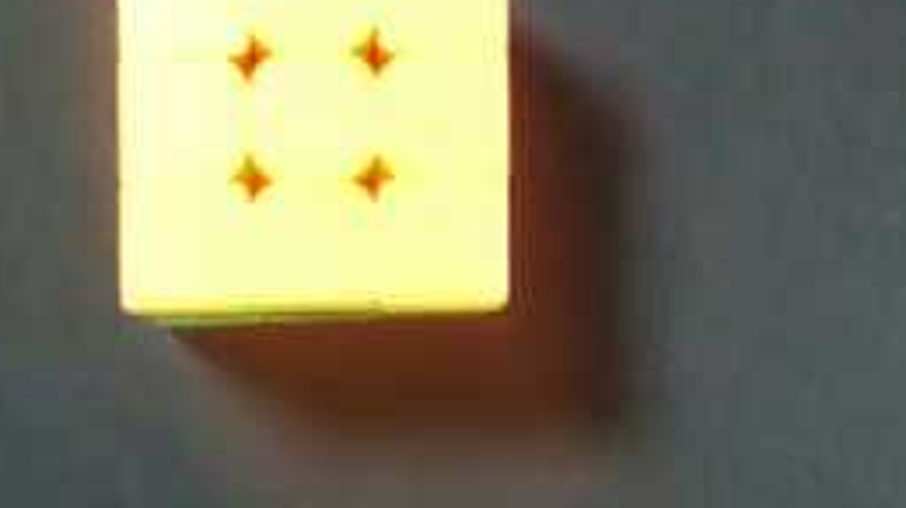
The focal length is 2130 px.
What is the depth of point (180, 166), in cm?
31.5
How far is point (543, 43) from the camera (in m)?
0.372
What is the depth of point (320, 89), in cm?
31.4
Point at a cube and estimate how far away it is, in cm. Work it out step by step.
Location: (316, 99)
Edges: (122, 123), (510, 118)
Size in the image = √((510 − 122)² + (123 − 118)²) = 388 px
True size ≈ 5.7 cm
Distance from the camera = focal length × true size / size in the image = 2130 × 5.7 / 388 = 31.3 cm
